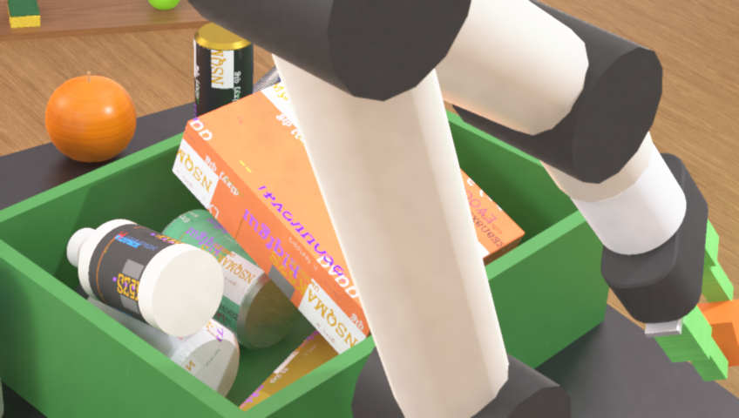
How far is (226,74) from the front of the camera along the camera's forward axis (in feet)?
4.339

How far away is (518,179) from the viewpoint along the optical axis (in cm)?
121.3

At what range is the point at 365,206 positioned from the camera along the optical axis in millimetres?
646

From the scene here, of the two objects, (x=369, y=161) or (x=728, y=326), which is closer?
(x=369, y=161)

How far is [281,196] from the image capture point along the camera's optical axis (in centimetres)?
108.1

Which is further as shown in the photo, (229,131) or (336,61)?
(229,131)

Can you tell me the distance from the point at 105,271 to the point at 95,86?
0.373m

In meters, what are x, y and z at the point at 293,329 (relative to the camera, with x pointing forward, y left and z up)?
(1.184, 0.060, -0.096)

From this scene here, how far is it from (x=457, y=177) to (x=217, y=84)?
0.688 m

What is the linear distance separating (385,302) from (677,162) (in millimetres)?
322

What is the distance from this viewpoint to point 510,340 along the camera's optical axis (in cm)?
111.4

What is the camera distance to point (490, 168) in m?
1.231

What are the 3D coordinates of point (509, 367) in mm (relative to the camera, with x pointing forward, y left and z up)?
(787, -74, -84)

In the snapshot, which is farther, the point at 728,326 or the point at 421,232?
the point at 728,326

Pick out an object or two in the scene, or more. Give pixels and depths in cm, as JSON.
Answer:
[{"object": "bottle", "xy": [148, 275], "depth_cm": 99.1}]

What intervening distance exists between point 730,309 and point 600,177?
24.0 cm

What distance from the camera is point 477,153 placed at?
1235 mm

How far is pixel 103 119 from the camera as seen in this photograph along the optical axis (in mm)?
1342
